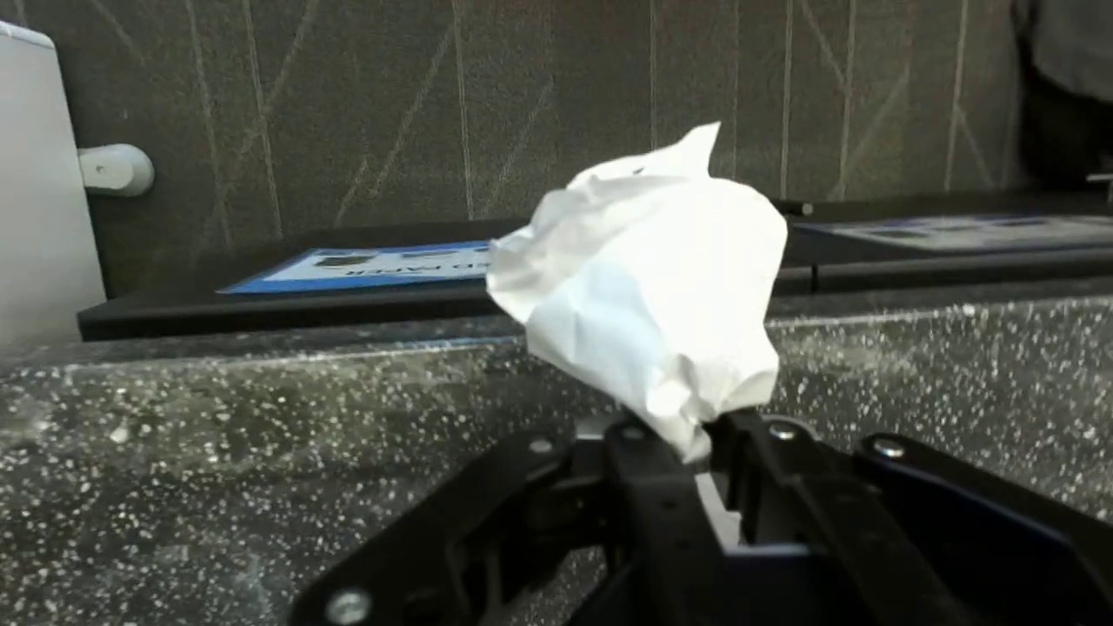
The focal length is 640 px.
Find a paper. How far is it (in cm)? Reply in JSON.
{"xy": [631, 276], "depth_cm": 14.0}
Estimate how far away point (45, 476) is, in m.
0.215
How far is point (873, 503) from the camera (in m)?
0.098
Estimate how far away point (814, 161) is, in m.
1.099
